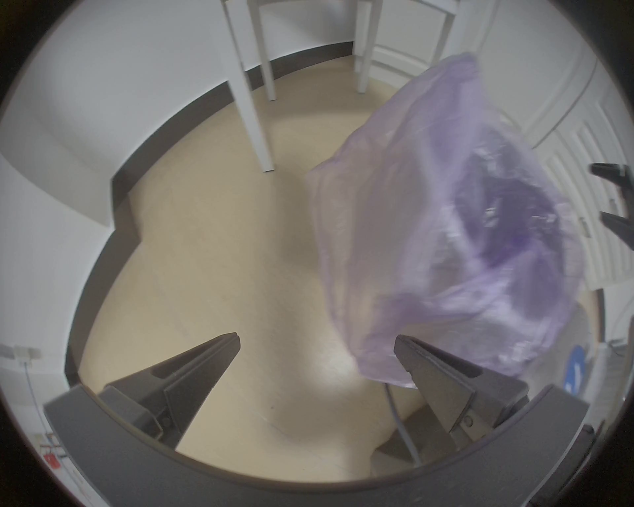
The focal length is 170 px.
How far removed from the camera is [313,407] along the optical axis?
251 millimetres

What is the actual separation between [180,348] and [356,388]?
1.224ft

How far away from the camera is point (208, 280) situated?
318 mm

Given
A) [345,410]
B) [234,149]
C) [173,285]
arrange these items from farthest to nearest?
[234,149], [173,285], [345,410]

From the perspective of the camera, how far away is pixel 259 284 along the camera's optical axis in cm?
31.4

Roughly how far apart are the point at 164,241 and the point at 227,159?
273 millimetres

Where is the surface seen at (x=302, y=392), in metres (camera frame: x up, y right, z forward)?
(-0.255, -0.026, 0.260)

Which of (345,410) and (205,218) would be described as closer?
(345,410)

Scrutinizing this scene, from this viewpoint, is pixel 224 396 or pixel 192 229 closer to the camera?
pixel 224 396

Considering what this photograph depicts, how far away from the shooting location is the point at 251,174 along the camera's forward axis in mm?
381

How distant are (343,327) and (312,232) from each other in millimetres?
190

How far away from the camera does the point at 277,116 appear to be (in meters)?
0.427

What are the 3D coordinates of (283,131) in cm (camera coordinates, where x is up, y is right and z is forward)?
(33.7, -9.3, 40.6)

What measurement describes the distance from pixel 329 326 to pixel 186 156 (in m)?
0.638

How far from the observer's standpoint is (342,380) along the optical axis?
10.43 inches

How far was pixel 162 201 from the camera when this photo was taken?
0.377 meters

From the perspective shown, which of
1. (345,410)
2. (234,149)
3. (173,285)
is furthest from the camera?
(234,149)

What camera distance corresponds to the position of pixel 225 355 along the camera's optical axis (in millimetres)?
74

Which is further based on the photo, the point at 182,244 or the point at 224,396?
the point at 182,244

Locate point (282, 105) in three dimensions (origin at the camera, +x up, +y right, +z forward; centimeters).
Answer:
(48.8, -11.4, 44.3)

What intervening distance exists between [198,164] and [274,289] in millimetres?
435

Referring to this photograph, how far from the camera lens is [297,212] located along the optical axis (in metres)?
0.349

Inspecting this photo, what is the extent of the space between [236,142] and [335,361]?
0.602 meters
